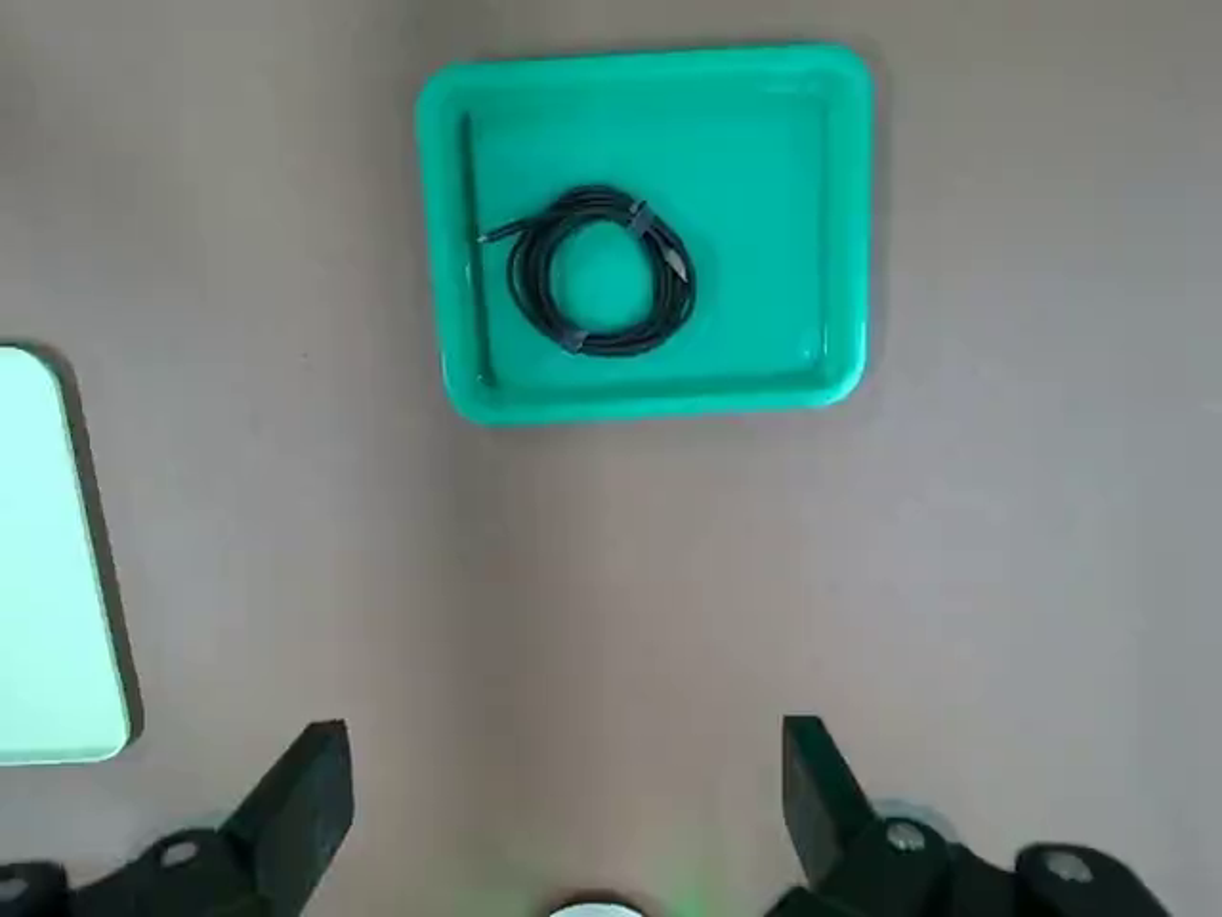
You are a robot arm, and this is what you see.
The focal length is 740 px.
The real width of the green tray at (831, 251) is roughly 0.338 meters.
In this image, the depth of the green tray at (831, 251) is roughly 0.579 meters.
